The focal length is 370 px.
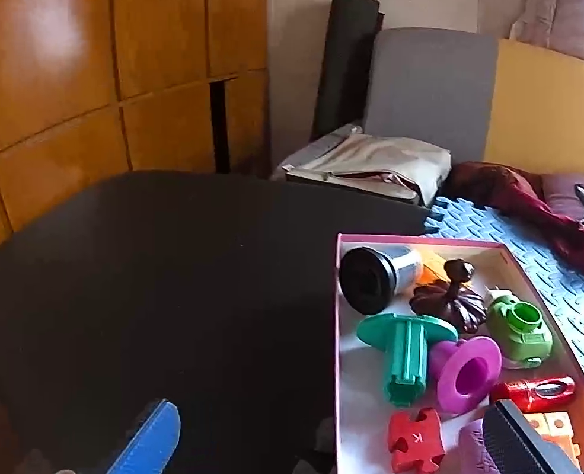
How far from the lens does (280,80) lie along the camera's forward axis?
1424mm

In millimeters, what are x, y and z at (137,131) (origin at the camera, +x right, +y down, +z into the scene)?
(-424, -298, 910)

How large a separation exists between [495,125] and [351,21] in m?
0.580

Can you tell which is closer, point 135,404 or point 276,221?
point 135,404

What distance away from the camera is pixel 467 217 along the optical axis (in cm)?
46.9

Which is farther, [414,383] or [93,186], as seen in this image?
[93,186]

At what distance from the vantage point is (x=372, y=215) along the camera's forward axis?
0.498 m

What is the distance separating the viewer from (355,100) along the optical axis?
3.699 ft

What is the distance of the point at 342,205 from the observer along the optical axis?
53.7cm

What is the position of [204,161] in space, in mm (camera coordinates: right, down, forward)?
(-299, -261, 1202)

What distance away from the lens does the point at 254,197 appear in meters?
0.579

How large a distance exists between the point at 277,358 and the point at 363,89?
3.429ft

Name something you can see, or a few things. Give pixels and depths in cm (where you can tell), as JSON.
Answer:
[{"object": "pink-rimmed box", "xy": [342, 353]}, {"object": "black-and-grey cylinder", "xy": [373, 275], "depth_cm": 28.5}, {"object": "magenta funnel", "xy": [466, 374], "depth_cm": 21.0}, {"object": "teal spool", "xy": [404, 352], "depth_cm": 21.8}, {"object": "dark table", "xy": [155, 293], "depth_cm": 37.5}]

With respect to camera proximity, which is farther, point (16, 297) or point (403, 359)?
point (16, 297)

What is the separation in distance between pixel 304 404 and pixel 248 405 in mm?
41

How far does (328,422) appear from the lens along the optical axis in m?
0.219

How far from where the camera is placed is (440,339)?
0.237m

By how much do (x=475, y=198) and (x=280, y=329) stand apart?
1.875 ft
